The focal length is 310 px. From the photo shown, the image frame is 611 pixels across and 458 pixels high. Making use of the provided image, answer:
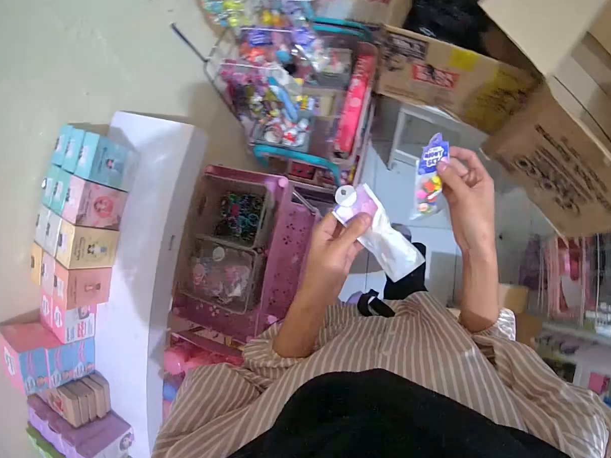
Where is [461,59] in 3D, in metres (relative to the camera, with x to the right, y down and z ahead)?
(0.274, -0.307, 0.446)

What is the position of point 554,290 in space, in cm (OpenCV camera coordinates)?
(82.1, 23.8, 78.4)

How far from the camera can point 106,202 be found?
301mm

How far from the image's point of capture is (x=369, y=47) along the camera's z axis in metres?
0.755

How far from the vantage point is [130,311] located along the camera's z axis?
32.9cm

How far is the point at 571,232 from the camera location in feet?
1.663

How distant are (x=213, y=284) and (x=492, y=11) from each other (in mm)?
632

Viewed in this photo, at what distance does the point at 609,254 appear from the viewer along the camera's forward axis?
1.677ft

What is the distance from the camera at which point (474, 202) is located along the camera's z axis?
0.291 meters

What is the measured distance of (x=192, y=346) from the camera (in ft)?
1.731

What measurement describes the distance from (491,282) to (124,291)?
17.31 inches

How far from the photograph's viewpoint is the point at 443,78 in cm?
53.1

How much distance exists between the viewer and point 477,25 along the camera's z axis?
541 mm

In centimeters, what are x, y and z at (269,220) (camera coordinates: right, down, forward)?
(-6.1, -1.3, 52.2)

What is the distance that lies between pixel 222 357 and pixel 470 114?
0.741 metres
